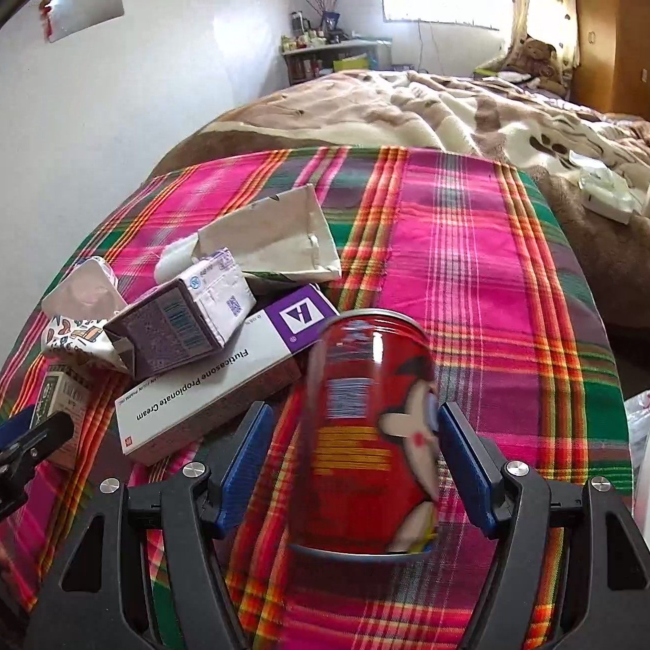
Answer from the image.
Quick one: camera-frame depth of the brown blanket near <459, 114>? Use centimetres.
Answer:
It's 55.3 cm away.
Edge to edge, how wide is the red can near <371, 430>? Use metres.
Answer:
About 0.048 m, judging by the image.
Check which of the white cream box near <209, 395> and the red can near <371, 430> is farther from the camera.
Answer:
It's the white cream box.
